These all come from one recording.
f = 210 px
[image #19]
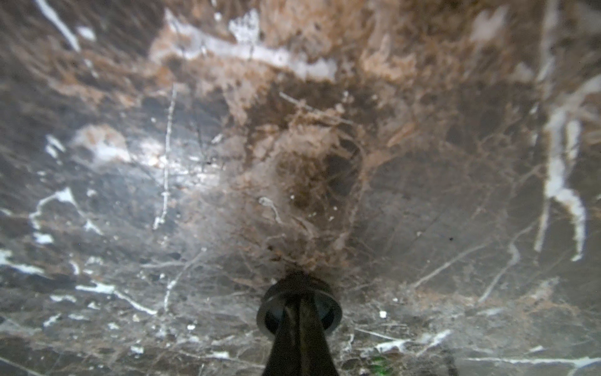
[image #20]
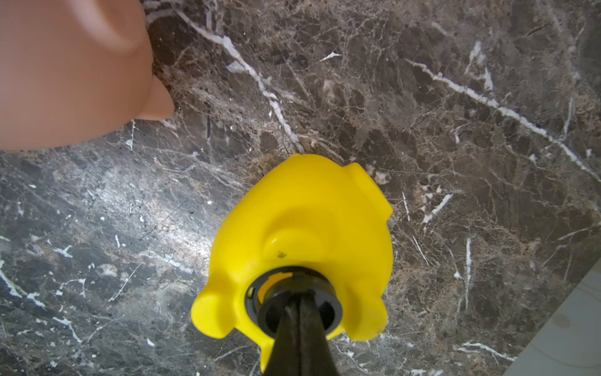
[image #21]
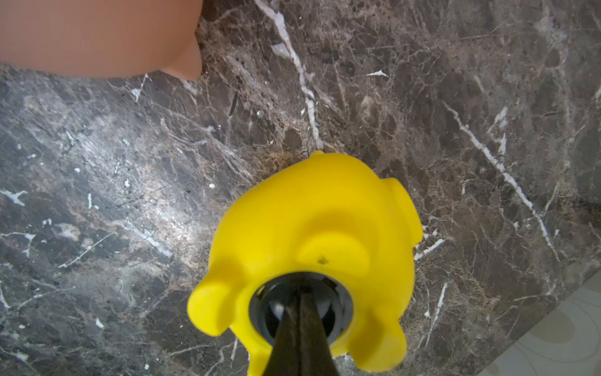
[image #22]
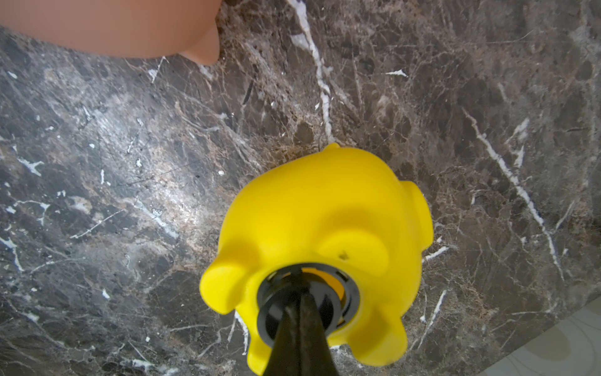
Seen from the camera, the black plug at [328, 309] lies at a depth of 8.8 cm.
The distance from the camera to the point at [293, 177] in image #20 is 10.8 cm.
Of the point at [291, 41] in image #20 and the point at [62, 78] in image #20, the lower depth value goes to the point at [62, 78] in image #20.
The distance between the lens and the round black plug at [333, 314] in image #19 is 9.3 cm.
